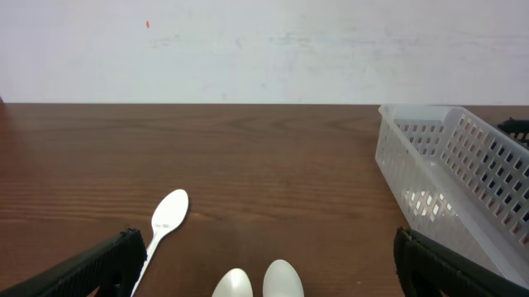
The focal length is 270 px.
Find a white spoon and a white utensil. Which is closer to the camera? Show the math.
White spoon: pixel (171, 209), depth ~ 32.1 cm
White utensil: pixel (282, 284), depth ~ 25.1 cm
Compare the depths: 25.1 < 32.1
Closer: white utensil
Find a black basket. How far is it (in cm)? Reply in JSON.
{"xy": [515, 127], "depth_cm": 37.6}
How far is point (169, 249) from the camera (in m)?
0.285
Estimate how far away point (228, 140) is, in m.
0.478
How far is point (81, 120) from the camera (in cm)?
53.3
